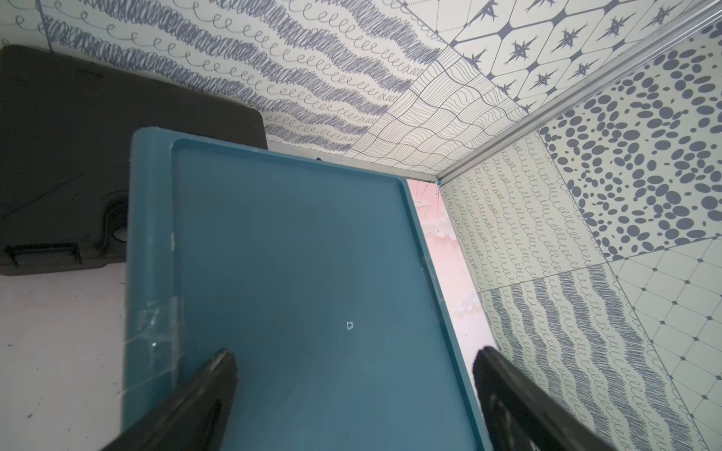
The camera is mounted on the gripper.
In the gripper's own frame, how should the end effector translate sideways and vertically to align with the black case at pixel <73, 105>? left: 26.2 cm / up: 7.1 cm
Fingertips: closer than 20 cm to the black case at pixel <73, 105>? no
